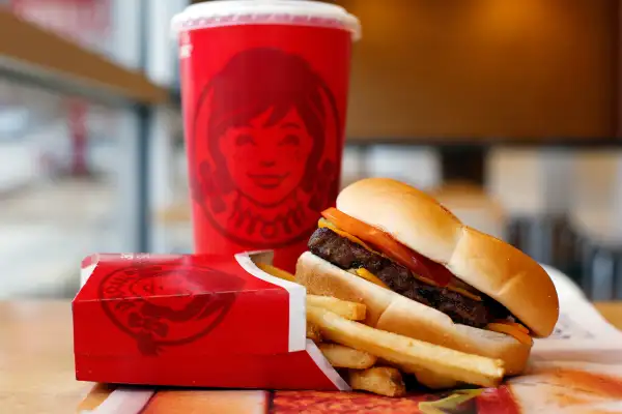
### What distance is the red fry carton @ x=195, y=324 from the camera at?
46.0 centimetres.

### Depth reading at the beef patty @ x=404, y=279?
48.3 centimetres.

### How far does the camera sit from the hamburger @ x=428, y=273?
48.3 centimetres.

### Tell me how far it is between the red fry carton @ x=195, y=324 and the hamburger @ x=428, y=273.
9.9 centimetres.

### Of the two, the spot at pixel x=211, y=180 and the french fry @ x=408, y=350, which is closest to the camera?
The french fry @ x=408, y=350.

